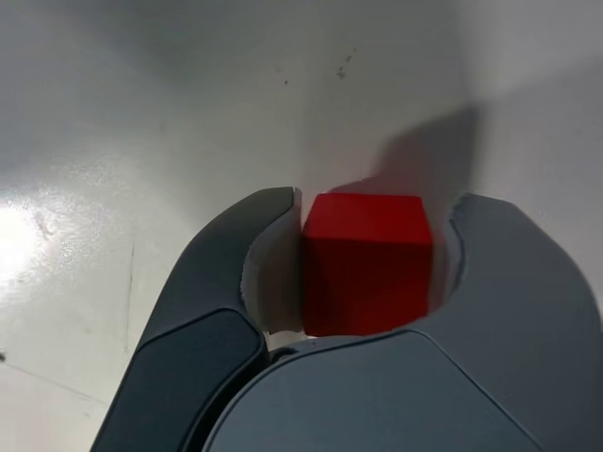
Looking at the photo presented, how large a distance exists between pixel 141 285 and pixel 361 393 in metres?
0.166

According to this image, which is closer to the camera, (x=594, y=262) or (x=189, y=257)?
(x=189, y=257)

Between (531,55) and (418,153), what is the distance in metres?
0.045

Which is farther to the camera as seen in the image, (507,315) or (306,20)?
(306,20)

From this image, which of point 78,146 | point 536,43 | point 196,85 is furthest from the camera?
point 78,146

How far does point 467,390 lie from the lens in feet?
0.173

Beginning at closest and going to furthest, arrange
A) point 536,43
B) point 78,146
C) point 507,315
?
point 507,315
point 536,43
point 78,146

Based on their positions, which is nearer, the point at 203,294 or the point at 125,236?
the point at 203,294

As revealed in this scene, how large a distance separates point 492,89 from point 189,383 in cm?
12.7

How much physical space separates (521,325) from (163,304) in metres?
0.068

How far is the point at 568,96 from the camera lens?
0.120 m

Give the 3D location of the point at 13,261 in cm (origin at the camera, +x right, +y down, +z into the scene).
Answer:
(-15.9, 1.9, 20.3)

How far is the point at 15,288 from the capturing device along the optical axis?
21.2cm

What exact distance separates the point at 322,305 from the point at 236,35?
99 mm

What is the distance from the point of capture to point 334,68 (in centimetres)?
13.0

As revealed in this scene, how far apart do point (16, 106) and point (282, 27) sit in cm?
12.4

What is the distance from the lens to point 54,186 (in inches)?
6.90

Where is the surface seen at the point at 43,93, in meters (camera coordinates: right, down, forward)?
(-0.109, -0.057, 0.155)

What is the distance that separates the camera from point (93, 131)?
15.8cm

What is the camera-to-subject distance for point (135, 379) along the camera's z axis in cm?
6.4

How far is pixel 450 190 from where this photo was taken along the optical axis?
0.462 ft

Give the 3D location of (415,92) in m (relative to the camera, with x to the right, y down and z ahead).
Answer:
(0.041, -0.047, 0.128)

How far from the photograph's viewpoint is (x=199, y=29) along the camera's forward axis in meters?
0.133
